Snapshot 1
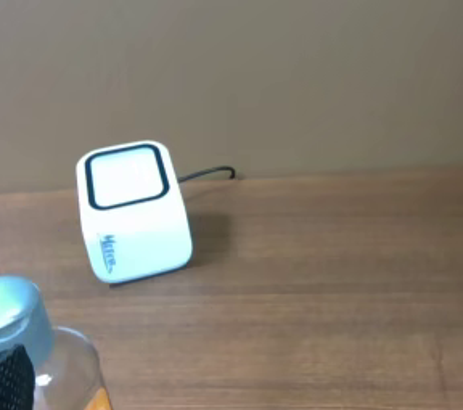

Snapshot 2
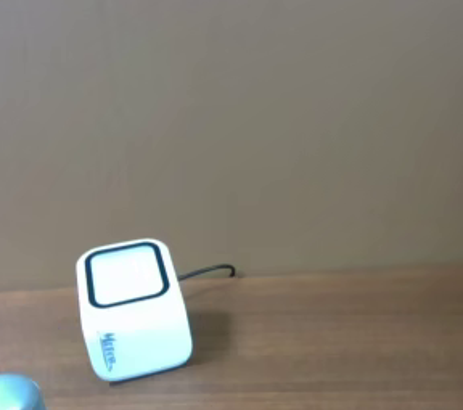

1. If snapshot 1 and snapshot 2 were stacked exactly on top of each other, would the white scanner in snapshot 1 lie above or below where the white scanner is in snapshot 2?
above
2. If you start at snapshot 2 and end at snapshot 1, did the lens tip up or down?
down
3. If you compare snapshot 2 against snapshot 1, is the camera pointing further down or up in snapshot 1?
down
